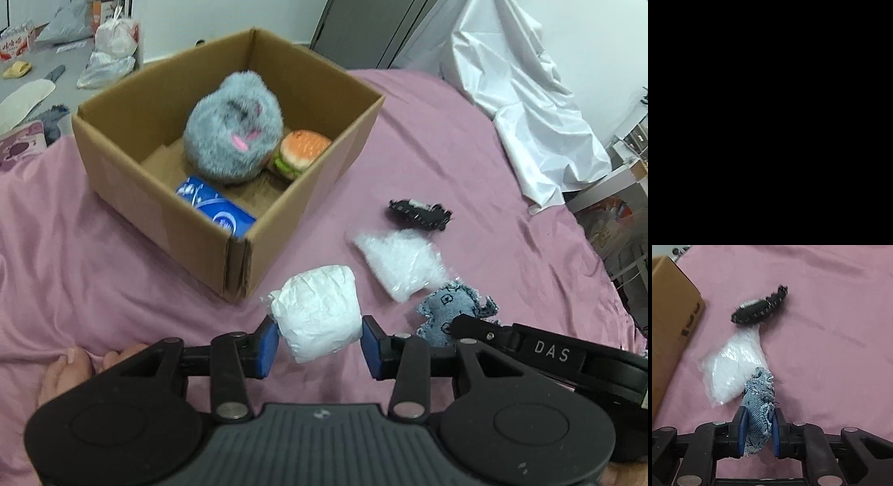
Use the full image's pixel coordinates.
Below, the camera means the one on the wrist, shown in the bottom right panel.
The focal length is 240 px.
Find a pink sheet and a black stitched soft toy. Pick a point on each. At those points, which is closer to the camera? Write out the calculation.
Pink sheet: pixel (882, 336), depth ≈ 18.7 cm
Black stitched soft toy: pixel (758, 309), depth ≈ 23.3 cm
Compare the depths: 18.7 < 23.3
Closer: pink sheet
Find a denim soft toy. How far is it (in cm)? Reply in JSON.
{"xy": [758, 410], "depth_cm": 13.1}
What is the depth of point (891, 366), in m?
0.170
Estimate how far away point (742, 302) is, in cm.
28.1
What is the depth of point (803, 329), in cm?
22.6
